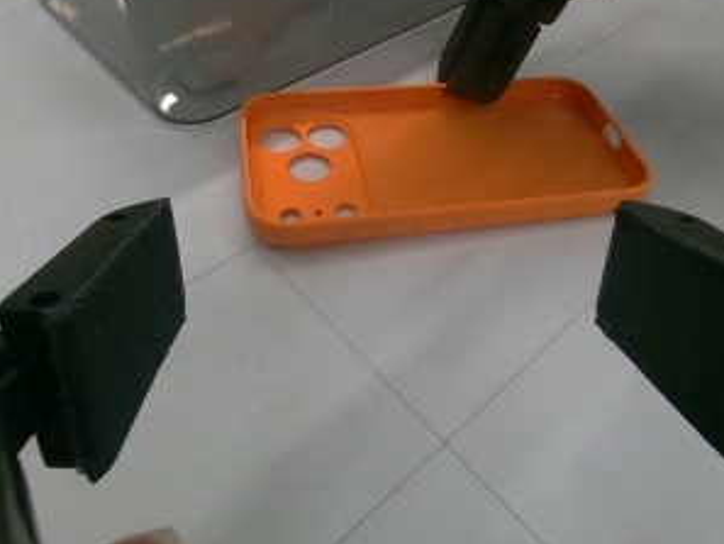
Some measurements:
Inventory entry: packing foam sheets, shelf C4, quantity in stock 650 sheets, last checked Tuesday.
How much farther from the viewer is pixel <593, 225> than pixel <203, 469>? Measure in cm. 6.1 centimetres
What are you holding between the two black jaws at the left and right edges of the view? I'm not holding anything between them; the jaws are open.
How far off is pixel <69, 69> from whoever took this picture? Measure in cm. 24.5 centimetres
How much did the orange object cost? I can't tell its price from the photo.
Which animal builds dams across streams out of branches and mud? The beaver
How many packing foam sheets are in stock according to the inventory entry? The entry lists 650 sheets in stock.
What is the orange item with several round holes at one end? A phone case
camera distance: the case at <440, 167> less than pixel <705, 518>? Answer yes or no. no
